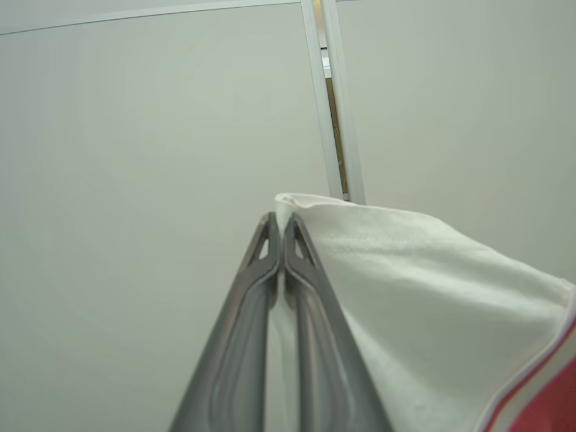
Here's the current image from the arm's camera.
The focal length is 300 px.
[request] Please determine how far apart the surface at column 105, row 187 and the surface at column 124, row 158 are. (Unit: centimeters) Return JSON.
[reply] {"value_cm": 7.9}
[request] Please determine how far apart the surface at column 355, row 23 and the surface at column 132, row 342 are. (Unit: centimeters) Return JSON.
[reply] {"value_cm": 90.5}
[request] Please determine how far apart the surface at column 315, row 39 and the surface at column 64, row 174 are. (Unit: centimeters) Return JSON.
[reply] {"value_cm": 65.8}
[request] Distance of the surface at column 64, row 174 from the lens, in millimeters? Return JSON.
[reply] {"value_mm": 618}
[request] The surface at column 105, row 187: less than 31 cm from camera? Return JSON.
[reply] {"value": false}
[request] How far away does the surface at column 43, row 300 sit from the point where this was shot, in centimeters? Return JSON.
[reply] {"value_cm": 61.7}
